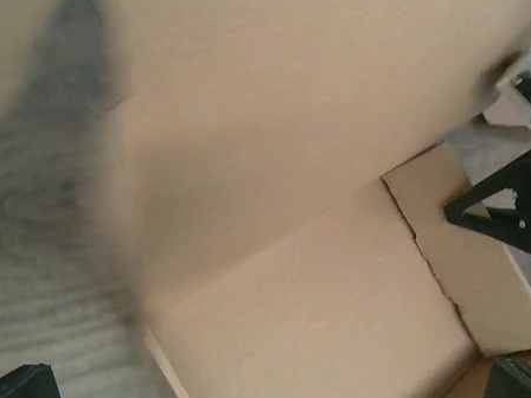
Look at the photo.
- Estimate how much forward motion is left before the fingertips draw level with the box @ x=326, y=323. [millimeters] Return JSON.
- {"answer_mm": 215}
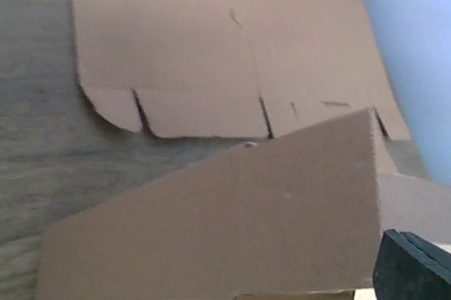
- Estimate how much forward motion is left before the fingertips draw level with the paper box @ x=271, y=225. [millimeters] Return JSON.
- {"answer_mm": 62}
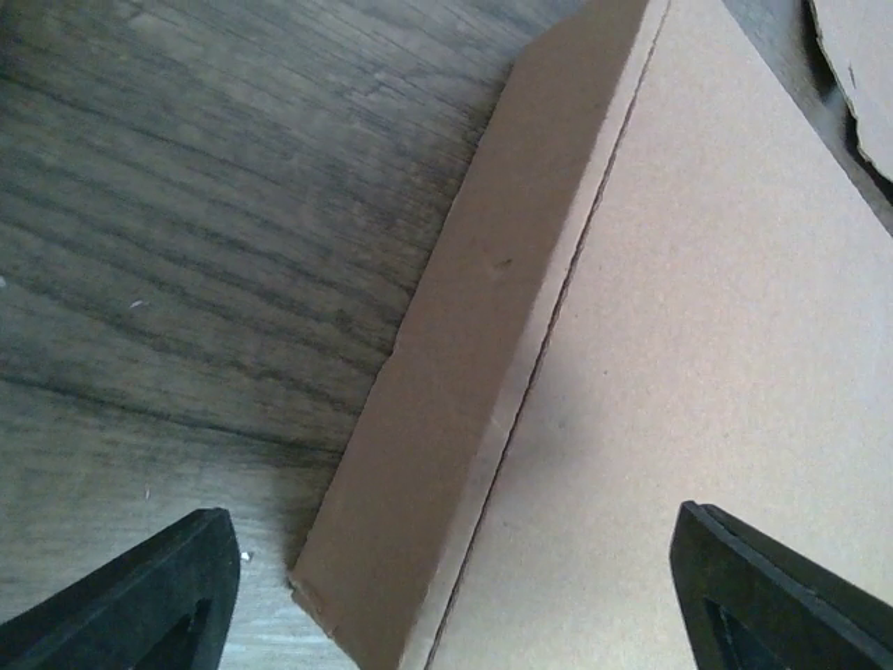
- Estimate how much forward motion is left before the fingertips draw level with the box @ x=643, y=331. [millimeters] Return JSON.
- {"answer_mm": 43}
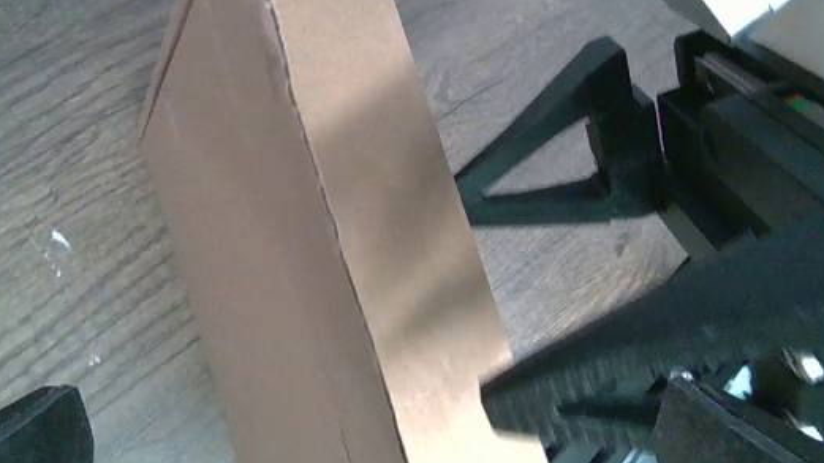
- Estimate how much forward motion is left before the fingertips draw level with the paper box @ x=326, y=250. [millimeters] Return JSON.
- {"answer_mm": 69}
